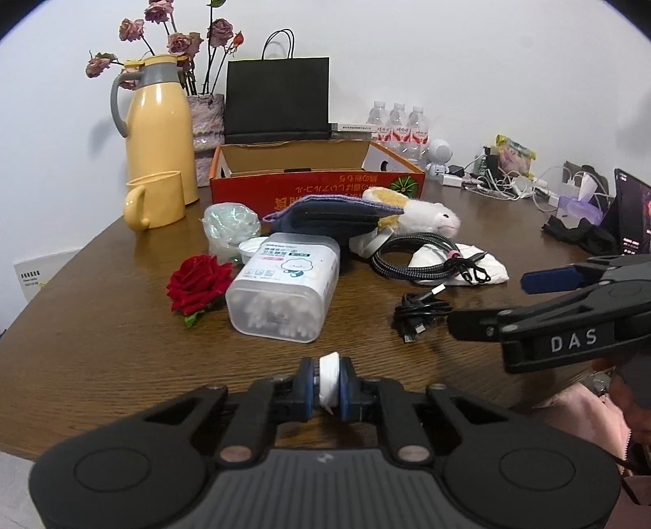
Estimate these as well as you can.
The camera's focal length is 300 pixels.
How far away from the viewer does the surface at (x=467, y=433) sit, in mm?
63
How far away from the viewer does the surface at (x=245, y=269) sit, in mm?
197
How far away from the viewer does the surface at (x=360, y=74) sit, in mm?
692
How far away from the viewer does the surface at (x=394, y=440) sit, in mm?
64
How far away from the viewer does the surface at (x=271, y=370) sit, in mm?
176
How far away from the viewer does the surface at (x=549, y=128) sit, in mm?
822
